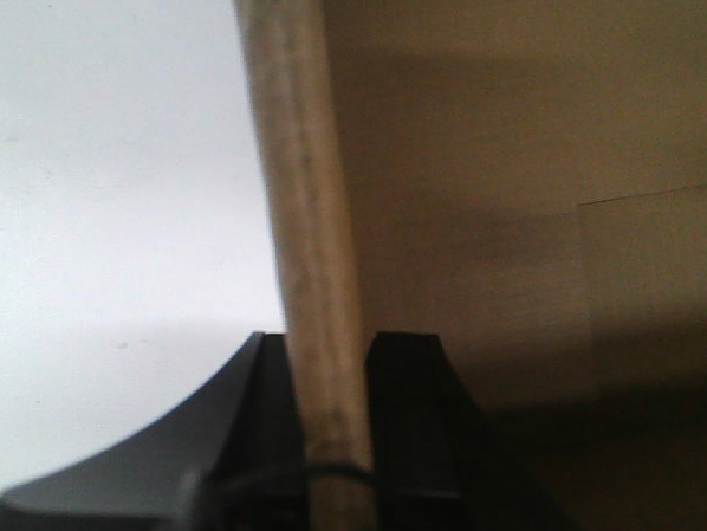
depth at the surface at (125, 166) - 34.1 cm
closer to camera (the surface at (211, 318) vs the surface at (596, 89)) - The surface at (596, 89)
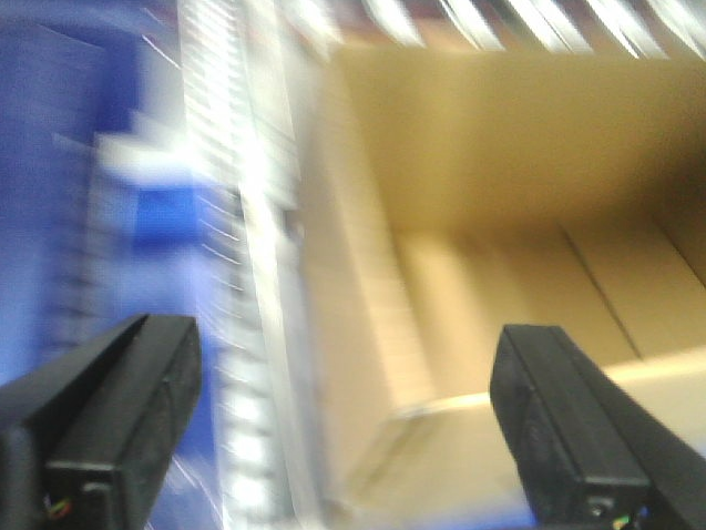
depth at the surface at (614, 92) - 46.2 cm
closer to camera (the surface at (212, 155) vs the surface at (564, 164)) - The surface at (564, 164)
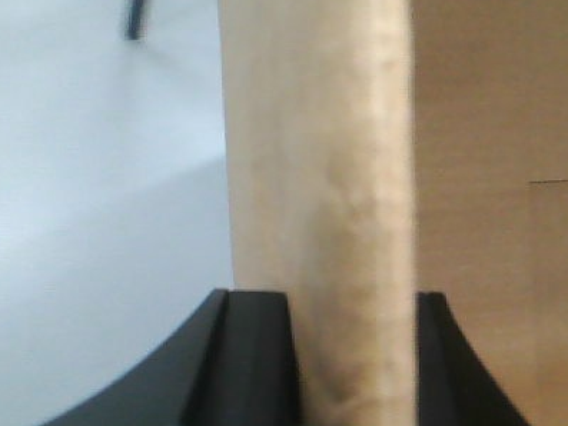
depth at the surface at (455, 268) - 32.3 cm
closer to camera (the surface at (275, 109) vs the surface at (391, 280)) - The surface at (391, 280)
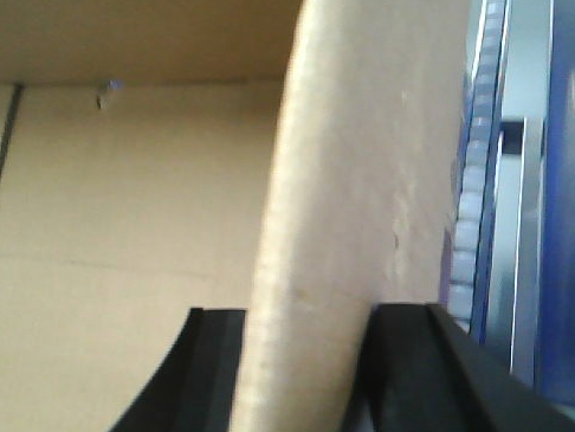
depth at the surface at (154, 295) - 34.8 cm
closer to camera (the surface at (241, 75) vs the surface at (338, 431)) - The surface at (338, 431)
